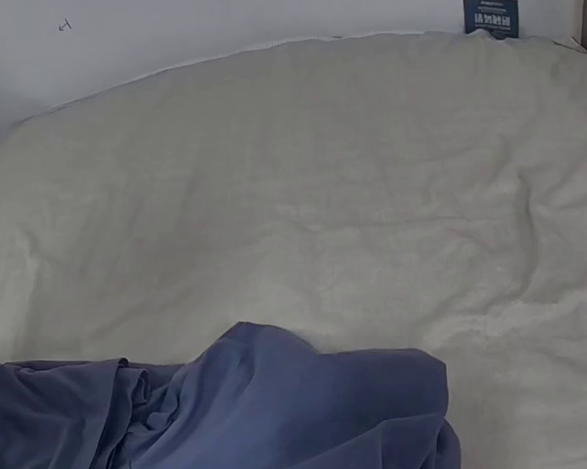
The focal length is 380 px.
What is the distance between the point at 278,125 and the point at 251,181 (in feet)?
0.479

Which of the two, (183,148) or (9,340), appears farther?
(183,148)

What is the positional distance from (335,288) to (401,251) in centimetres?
7.2

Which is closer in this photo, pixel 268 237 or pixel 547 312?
pixel 547 312

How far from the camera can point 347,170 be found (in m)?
0.440

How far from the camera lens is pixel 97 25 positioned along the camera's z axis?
103.8cm

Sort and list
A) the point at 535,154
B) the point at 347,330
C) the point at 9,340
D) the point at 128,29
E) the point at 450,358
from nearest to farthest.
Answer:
the point at 450,358
the point at 347,330
the point at 9,340
the point at 535,154
the point at 128,29

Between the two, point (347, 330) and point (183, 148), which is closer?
point (347, 330)

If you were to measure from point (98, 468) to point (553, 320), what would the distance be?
14.53 inches

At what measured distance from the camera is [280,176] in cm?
45.2

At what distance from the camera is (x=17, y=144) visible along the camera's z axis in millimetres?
879

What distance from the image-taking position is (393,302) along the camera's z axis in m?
0.298

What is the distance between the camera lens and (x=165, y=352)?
29.1cm

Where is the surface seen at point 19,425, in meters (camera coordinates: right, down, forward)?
(-0.206, 0.134, 0.208)

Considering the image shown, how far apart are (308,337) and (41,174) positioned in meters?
0.646

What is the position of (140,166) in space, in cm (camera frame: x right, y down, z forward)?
(-22.4, -11.1, 54.4)

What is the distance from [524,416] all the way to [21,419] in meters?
0.371

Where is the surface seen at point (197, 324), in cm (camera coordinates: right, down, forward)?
(-8.1, 7.5, 30.8)

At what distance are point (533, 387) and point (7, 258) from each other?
0.634m

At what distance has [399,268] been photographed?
1.059 ft

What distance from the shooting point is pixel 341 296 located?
12.19 inches

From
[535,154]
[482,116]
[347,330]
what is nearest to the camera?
[347,330]

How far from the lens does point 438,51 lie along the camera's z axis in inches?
30.69
